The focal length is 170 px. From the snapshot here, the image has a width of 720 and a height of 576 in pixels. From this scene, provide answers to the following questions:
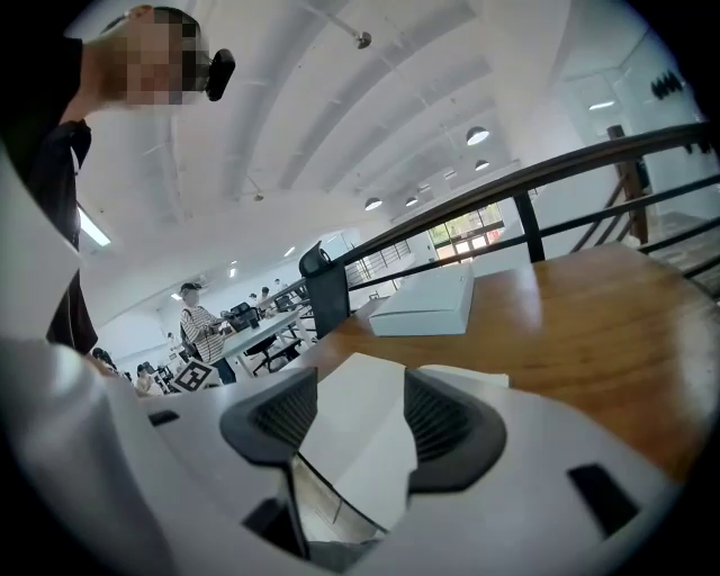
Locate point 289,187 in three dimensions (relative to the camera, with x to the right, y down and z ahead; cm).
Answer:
(-188.2, -262.6, 403.4)

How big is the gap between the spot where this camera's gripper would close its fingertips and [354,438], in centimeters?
16.8

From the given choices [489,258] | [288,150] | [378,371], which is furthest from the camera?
[288,150]

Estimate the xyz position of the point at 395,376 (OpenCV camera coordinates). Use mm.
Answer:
(62, 158, 269)

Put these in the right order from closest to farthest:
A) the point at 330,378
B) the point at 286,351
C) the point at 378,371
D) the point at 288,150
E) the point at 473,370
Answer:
the point at 473,370
the point at 378,371
the point at 330,378
the point at 286,351
the point at 288,150

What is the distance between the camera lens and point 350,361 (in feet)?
1.28

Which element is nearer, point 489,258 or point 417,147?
point 489,258

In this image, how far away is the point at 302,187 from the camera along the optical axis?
166.32 inches

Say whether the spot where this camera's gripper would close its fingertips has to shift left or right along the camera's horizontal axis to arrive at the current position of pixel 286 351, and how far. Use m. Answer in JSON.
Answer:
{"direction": "left", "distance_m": 0.487}

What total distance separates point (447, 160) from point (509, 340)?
235.29 inches

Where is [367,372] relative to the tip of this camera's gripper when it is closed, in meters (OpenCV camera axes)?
(0.022, 0.123, 0.209)

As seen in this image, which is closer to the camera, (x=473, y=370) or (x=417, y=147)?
(x=473, y=370)

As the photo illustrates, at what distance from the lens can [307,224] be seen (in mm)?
4528

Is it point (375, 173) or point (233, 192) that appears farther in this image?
point (375, 173)

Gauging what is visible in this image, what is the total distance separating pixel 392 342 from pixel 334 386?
0.17 m

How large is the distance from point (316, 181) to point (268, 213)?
1605 mm

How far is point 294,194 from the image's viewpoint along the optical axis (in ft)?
13.83

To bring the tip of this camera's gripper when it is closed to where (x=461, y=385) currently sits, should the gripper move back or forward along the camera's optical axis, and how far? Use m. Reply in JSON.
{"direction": "back", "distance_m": 0.045}

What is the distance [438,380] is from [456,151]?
603.8 centimetres

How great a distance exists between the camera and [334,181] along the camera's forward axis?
4593 mm

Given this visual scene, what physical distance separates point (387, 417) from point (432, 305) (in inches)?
9.15

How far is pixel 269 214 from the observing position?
3873 millimetres

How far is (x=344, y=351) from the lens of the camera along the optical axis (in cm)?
46.0

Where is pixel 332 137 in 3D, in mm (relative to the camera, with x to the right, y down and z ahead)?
(-580, -3151, 2955)

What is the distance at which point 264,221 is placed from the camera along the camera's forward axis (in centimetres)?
382.7

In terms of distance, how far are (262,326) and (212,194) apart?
10.705ft

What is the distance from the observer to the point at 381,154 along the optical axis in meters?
3.96
